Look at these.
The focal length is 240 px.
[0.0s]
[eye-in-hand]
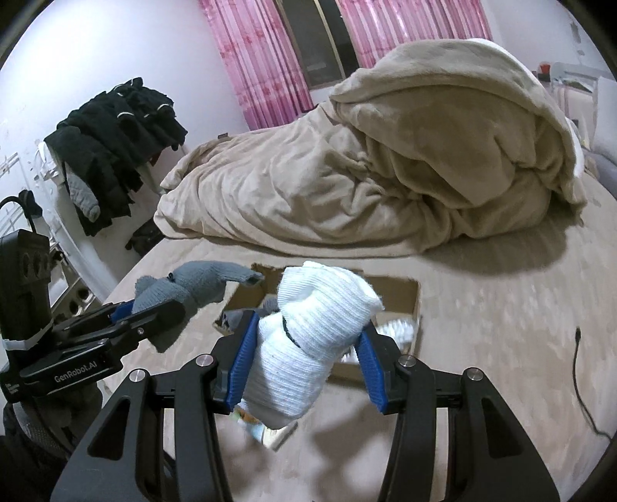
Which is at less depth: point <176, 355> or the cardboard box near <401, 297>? The cardboard box near <401, 297>.
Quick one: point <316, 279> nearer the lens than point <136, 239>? Yes.
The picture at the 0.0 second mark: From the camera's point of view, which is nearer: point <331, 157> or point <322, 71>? Point <331, 157>.
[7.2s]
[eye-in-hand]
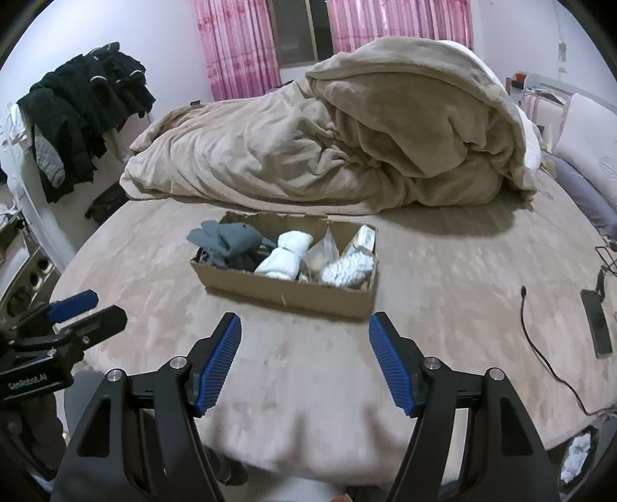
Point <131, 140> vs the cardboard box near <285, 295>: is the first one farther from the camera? Yes.
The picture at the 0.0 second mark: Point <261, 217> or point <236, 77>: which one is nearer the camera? Point <261, 217>.
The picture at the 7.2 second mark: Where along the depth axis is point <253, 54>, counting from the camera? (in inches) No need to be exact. 77 inches.
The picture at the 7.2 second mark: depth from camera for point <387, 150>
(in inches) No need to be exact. 16 inches.
